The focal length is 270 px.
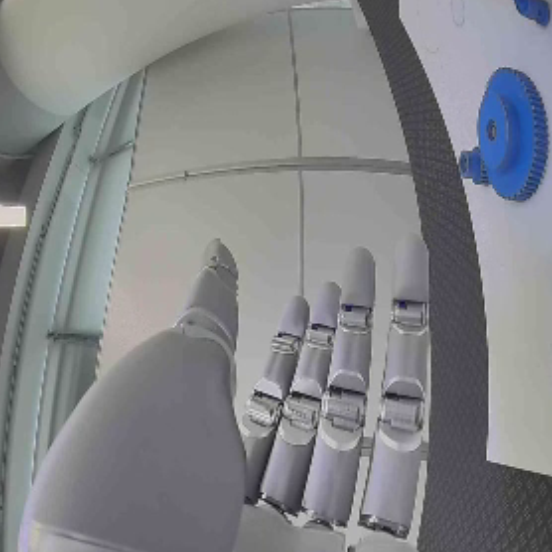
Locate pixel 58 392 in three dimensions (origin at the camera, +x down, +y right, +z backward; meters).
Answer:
(0.621, -1.538, -1.403)

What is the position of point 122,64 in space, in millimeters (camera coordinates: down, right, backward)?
(-886, -679, -1076)

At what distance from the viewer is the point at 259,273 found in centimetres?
97.4

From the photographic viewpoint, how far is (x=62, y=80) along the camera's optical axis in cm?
99.4

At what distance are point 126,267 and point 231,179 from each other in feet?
1.846

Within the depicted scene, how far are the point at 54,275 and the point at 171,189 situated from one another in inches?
49.24

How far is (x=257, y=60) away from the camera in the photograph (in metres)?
1.218

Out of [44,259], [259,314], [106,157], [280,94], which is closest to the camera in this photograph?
[259,314]

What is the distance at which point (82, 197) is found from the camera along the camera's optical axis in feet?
5.792

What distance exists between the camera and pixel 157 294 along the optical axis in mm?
1022

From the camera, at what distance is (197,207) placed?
3.581ft

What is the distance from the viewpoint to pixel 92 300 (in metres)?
1.518

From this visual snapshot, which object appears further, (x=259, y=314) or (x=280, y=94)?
(x=280, y=94)

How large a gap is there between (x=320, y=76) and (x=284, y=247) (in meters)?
0.674

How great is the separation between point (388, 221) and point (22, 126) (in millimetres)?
1946

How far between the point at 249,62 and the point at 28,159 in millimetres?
1664

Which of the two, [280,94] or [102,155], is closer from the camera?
[280,94]

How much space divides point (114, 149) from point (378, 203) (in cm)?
189.5

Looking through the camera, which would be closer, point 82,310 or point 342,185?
point 342,185

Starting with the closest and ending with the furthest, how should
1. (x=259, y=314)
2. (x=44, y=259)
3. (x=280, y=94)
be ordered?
1. (x=259, y=314)
2. (x=280, y=94)
3. (x=44, y=259)

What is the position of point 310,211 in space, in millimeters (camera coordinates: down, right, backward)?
(-190, 129, -1003)

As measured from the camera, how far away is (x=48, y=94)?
101.6cm

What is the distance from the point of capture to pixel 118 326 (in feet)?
3.349
